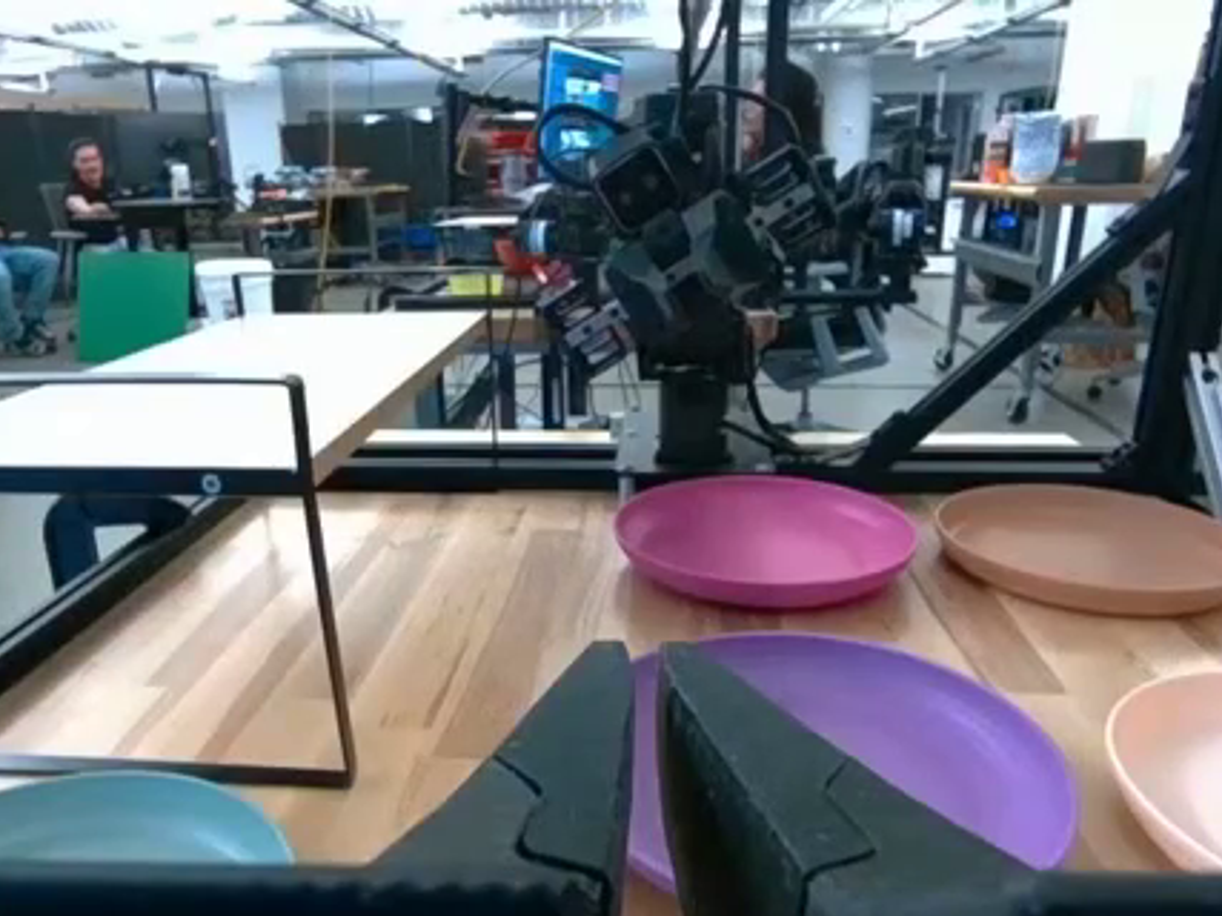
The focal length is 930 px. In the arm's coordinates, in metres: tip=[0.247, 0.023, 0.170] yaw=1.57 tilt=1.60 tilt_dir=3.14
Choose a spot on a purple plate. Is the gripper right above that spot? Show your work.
Purple plate: at (934, 731)
Spot straight below the gripper: below the image
Gap right in the image ≈ 0.149 m
Gap up in the image ≈ 0.269 m
Image right, in the arm's axes = (cos(yaw), sin(yaw)) = (cos(1.57), sin(1.57)) = (0.001, 1.000)
Image up, in the arm's axes = (-sin(yaw), cos(yaw)) = (-1.000, 0.001)
Move = gap right × image right + gap up × image up = 0.149 × (0.001, 1.000) + 0.269 × (-1.000, 0.001) = (-0.269, 0.149) m
New position = tip + move = (0.247, 0.023) + (-0.269, 0.149) = (-0.022, 0.172) m
Distance to move = √((-0.269)² + 0.149²) = 0.308 m
Lined up (within 0.02 m)? 0.308 ≥ 0.02, so no
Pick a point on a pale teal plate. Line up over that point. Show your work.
Pale teal plate: at (113, 817)
Spot straight below the gripper: below the image
Gap right in the image ≈ -0.201 m
Gap up in the image ≈ 0.218 m
Image right, in the arm's axes = (cos(yaw), sin(yaw)) = (cos(1.57), sin(1.57)) = (0.001, 1.000)
Image up, in the arm's axes = (-sin(yaw), cos(yaw)) = (-1.000, 0.001)
Move = gap right × image right + gap up × image up = -0.201 × (0.001, 1.000) + 0.218 × (-1.000, 0.001) = (-0.218, -0.201) m
New position = tip + move = (0.247, 0.023) + (-0.218, -0.201) = (0.029, -0.178) m
Distance to move = √((-0.218)² + (-0.201)²) = 0.297 m
Lined up before moving (within 0.02 m)? 0.297 ≥ 0.02, so no
